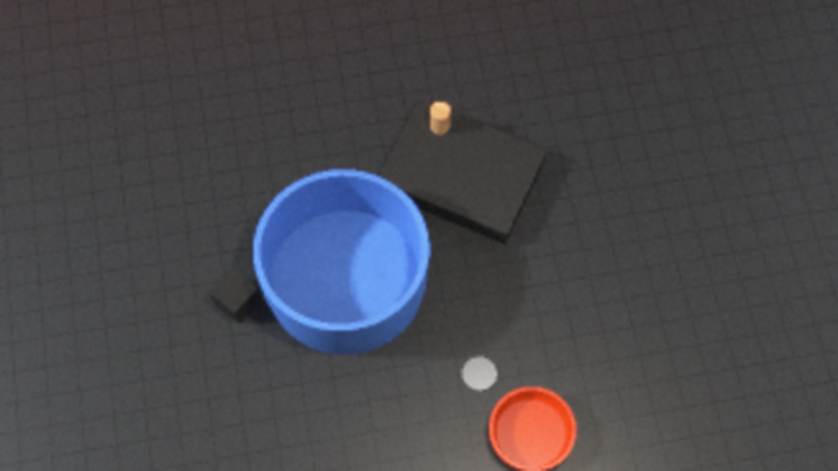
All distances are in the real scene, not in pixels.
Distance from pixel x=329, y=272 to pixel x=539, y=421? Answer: 18 cm
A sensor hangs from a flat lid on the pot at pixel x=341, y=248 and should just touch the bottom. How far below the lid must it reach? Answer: 5 cm
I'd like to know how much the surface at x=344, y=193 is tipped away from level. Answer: 88 deg
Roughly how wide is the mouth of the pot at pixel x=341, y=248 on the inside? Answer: 11 cm
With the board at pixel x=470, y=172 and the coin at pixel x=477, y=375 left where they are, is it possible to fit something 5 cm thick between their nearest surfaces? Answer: Yep
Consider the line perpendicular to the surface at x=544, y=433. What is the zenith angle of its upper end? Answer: 0 deg
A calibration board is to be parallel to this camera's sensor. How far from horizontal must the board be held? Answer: 24 deg
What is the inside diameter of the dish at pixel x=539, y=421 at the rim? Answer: 5 cm
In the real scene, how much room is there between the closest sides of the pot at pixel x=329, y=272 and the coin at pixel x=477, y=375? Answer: 5 cm
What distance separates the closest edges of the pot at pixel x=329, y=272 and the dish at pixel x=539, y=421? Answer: 9 cm
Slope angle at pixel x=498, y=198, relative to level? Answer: 0 deg
